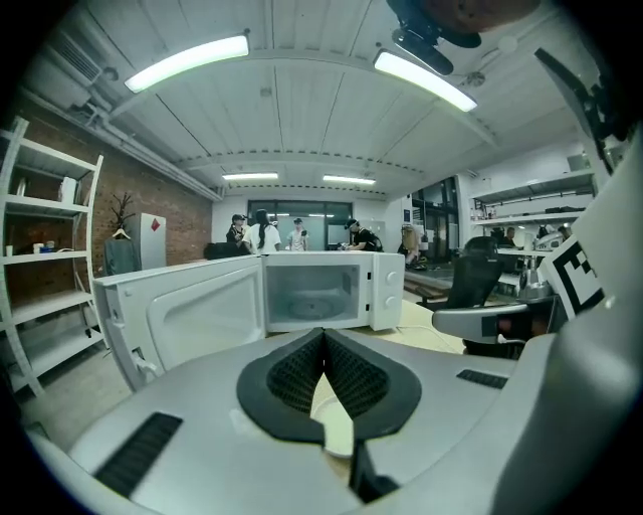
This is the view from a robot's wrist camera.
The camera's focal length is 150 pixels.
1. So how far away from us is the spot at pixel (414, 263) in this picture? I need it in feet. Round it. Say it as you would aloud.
fifteen feet
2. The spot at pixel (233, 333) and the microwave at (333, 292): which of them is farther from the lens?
the microwave at (333, 292)
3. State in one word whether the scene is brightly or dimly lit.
Brightly
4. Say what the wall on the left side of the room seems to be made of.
The wall on the left seems to be made of brick.
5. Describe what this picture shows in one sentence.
A wide-angle view past a gripper with black fingers shows an open white microwave in a workshop-like room, with shelves at the sides and several people in the background.
